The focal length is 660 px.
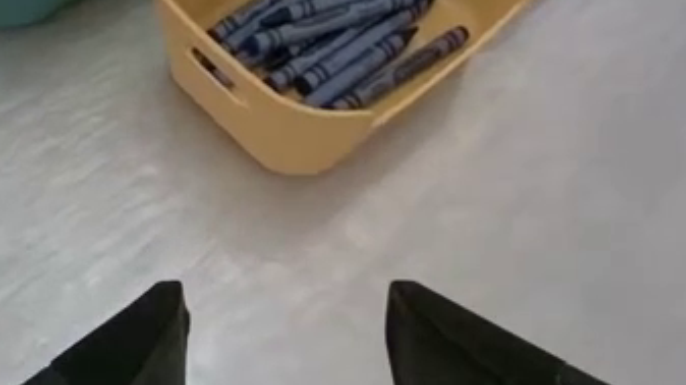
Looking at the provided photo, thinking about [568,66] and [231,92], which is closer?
[231,92]

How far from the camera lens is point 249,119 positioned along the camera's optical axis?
0.790ft

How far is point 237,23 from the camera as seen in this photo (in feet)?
0.94

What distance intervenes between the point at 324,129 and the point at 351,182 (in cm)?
5.2

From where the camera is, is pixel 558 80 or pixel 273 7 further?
pixel 558 80

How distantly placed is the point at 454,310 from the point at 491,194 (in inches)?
7.94

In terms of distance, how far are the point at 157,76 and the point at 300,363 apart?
13.5 centimetres

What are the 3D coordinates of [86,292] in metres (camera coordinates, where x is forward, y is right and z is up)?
(0.226, -0.092, -0.036)

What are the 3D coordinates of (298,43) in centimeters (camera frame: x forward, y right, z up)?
(28.5, -2.0, 6.4)

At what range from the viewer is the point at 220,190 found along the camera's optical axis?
261 millimetres

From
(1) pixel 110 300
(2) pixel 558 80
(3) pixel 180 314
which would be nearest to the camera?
(3) pixel 180 314

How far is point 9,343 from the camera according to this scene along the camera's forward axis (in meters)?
0.21

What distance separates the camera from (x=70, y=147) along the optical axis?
251mm

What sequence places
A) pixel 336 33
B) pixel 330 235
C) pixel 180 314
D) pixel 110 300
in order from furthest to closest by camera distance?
pixel 336 33 → pixel 330 235 → pixel 110 300 → pixel 180 314

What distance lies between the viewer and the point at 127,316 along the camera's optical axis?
0.09m

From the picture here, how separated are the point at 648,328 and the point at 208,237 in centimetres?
17.6

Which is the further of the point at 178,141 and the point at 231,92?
the point at 178,141

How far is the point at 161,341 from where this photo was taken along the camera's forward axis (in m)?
0.08

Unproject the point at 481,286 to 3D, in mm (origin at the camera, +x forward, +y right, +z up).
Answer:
(271, 52, -37)

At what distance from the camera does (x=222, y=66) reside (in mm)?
224

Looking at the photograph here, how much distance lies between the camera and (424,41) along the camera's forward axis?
31.4 cm

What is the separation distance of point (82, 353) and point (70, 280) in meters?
0.17
